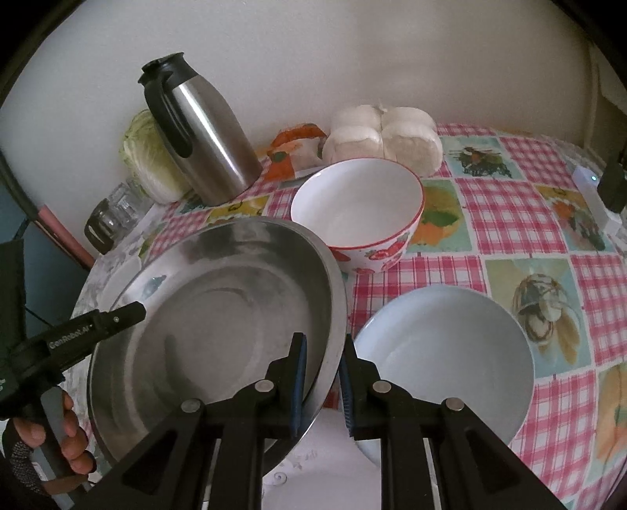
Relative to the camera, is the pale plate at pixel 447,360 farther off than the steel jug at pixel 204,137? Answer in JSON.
{"estimate": false}
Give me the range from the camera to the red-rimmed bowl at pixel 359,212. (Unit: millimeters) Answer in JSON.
{"estimate_mm": 242}
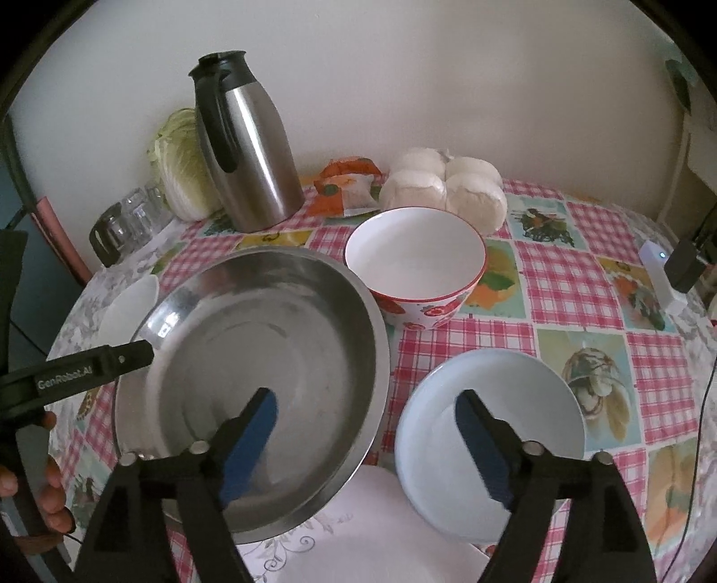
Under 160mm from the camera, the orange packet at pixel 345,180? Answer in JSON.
{"estimate": false}
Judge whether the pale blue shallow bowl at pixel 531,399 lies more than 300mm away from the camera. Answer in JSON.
{"estimate": false}
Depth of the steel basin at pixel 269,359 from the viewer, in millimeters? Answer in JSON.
{"estimate_mm": 202}
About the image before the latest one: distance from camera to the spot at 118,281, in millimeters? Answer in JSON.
{"estimate_mm": 264}
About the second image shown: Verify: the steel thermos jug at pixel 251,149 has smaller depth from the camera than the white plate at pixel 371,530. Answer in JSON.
{"estimate": false}
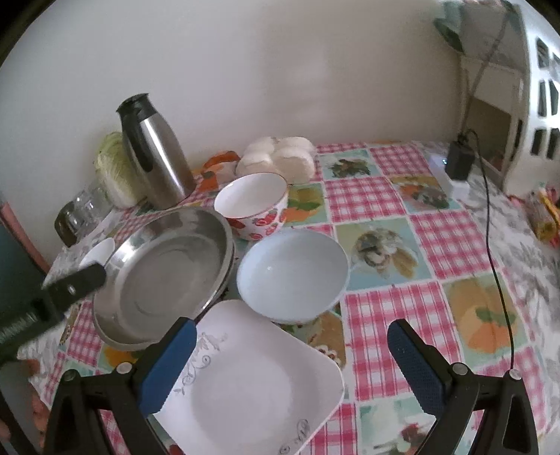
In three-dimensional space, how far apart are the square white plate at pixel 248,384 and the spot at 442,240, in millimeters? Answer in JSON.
{"estimate_mm": 315}
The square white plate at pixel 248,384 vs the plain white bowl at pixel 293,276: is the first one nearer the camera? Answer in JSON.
{"estimate": true}
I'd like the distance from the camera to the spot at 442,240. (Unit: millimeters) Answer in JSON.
{"estimate_mm": 274}
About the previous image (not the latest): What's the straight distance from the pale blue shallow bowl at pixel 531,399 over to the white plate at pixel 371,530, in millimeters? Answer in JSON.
{"estimate_mm": 132}
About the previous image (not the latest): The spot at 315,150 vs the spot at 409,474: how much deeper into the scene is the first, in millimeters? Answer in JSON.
{"estimate_mm": 323}
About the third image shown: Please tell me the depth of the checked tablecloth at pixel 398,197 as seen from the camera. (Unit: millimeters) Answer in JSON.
{"estimate_mm": 355}
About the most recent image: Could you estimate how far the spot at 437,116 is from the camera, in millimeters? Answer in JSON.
{"estimate_mm": 487}
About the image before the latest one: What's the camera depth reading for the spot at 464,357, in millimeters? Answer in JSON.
{"estimate_mm": 156}
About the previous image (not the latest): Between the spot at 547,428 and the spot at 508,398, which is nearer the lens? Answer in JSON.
{"estimate": "spot at 547,428"}
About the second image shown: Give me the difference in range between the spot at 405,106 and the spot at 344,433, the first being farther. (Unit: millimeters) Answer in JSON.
{"estimate_mm": 204}
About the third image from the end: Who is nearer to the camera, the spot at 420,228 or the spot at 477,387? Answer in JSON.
{"estimate": "spot at 477,387"}
